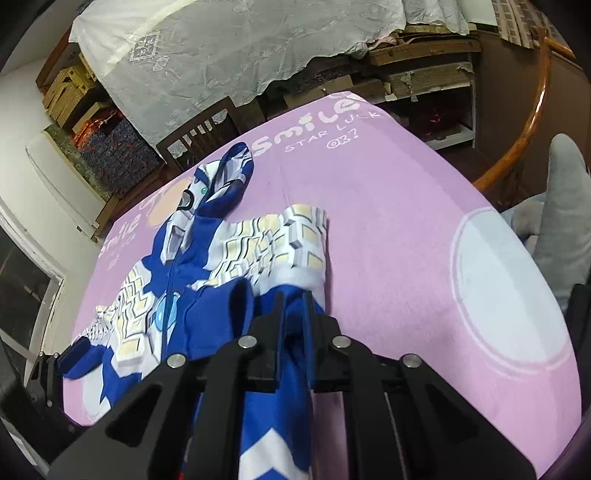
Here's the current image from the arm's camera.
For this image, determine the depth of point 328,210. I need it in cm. Somewhere near 25.6 cm.
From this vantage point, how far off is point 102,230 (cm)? Depth: 113.1 cm.
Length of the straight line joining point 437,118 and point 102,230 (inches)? 90.7 in or so.
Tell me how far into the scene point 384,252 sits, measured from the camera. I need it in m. It's 0.192 m away.
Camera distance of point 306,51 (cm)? Roughly 74.4 cm from the viewpoint.
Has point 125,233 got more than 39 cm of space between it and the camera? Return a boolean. True
